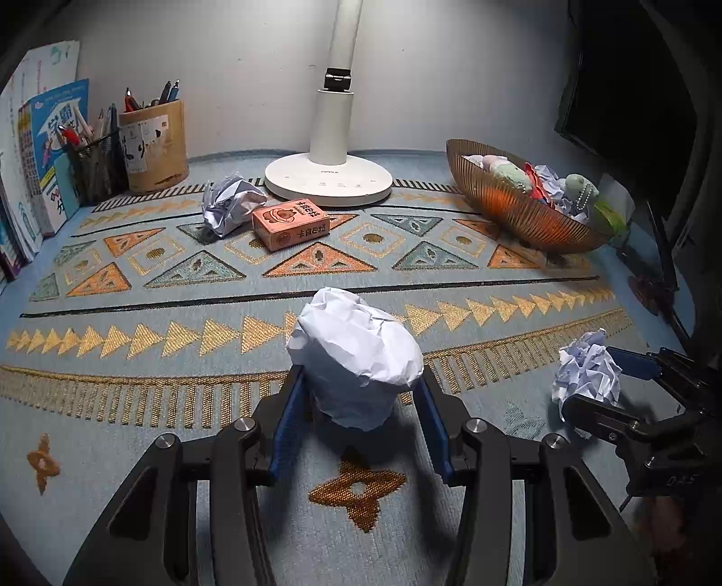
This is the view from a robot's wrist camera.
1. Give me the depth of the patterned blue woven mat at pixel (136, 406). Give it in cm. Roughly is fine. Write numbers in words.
eleven centimetres
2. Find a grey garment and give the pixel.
not found
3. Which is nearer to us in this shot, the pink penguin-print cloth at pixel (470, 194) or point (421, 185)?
no pink penguin-print cloth visible
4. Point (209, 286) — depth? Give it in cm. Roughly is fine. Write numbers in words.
eighteen centimetres
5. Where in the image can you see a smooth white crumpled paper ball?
(357, 356)
